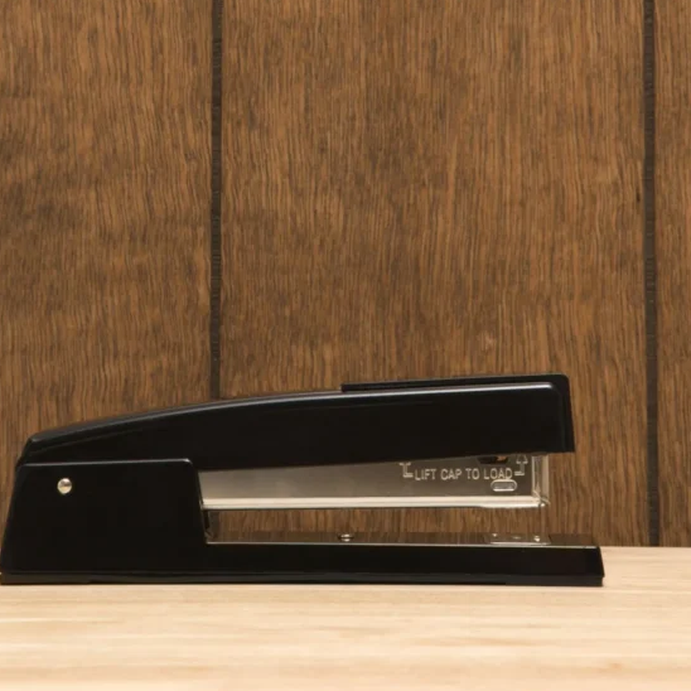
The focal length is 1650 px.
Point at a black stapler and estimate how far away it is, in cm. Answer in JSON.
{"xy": [300, 465], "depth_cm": 54.2}
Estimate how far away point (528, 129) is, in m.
0.641
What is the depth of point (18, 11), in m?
0.645
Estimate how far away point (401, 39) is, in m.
0.646
